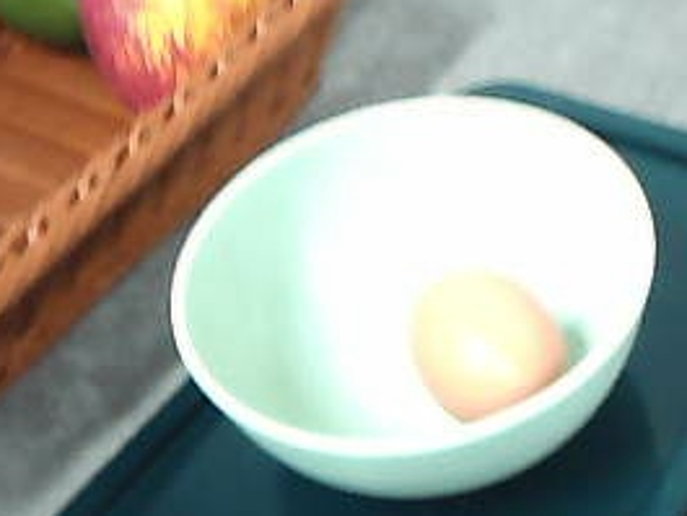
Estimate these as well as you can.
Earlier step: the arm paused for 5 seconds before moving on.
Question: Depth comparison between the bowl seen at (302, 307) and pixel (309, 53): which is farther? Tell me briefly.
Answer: Pixel (309, 53), it's more distant.

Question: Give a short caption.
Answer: Pale bowl beside a woven basket

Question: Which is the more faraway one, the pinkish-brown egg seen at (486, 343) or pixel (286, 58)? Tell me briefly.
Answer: Farther: pixel (286, 58)

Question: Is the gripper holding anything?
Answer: No gripper is visible in the photo, and nothing is seen being held.

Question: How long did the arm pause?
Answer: The arm paused for 5 seconds.

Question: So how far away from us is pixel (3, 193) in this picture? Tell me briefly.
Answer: I'd say 478 mm.

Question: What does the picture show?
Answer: A pale bowl with an egg-like object inside sits on a dark blue-green surface, beside a brown woven basket holding a red and yellow fruit.

